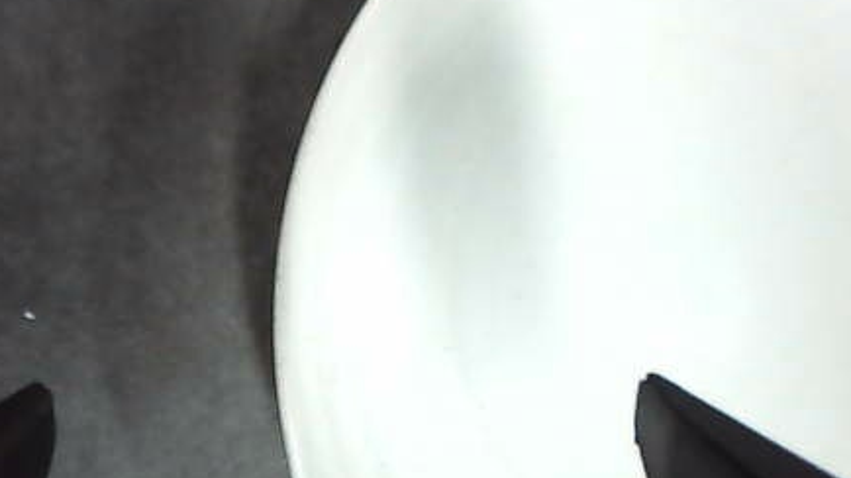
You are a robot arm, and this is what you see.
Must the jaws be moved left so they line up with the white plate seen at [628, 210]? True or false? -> False.
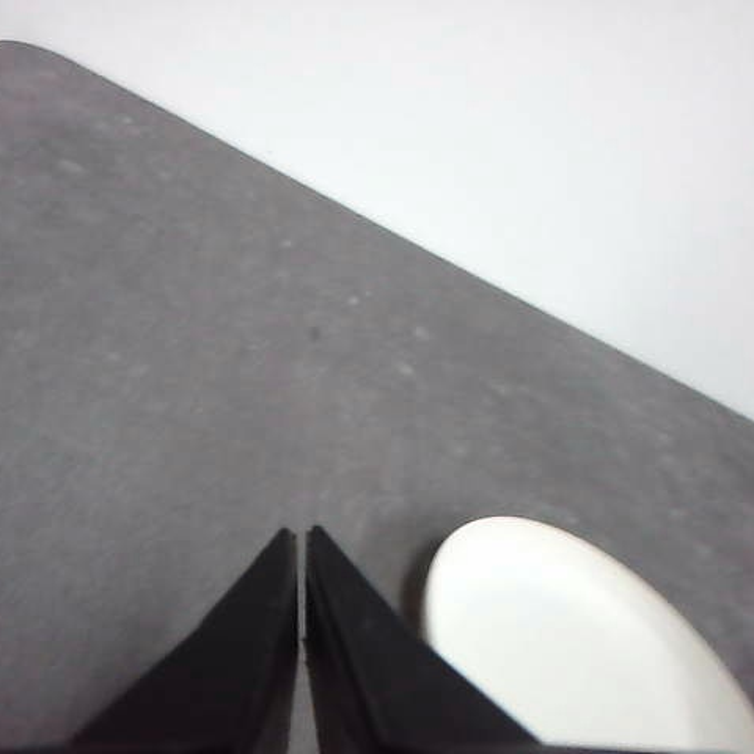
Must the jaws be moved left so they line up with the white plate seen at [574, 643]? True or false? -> False.
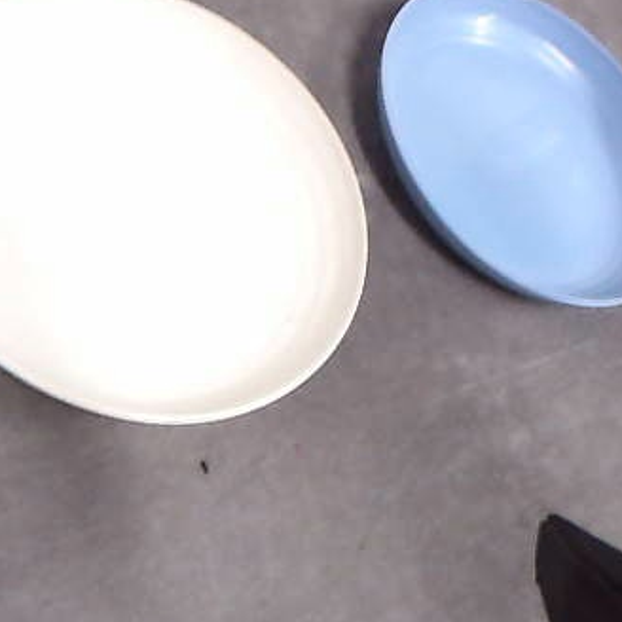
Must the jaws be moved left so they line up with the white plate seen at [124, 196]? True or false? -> True.
